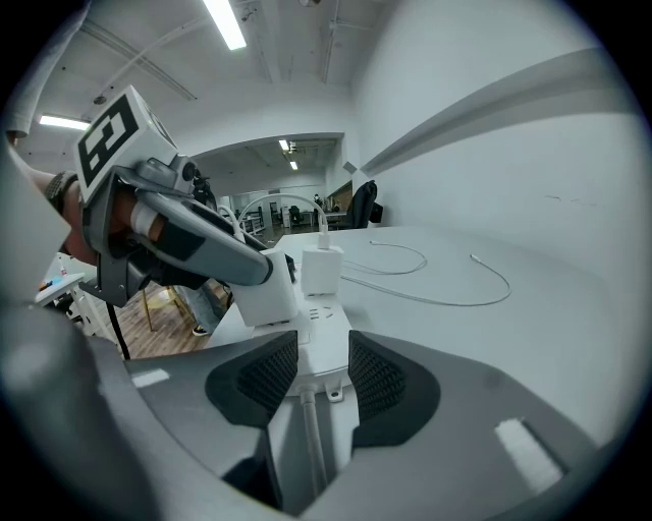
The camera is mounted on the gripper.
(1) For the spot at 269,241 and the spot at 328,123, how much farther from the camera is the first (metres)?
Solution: 2.63 meters
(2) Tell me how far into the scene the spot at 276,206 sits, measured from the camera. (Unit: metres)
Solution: 5.23 meters
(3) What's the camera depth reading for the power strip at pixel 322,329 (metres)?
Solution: 0.13 meters
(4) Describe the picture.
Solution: A wide-angle view shows two grippers at a white table, one held by a hand near white charger blocks plugged into a power strip, with an office-like room behind.
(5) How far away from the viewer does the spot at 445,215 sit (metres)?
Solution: 0.97 meters
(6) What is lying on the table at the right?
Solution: A thin white cable
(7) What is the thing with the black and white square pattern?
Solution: It is a white cube with a printed fiducial marker, mounted on a gripper.
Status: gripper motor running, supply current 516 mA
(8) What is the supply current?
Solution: The supply current is 516 mA.
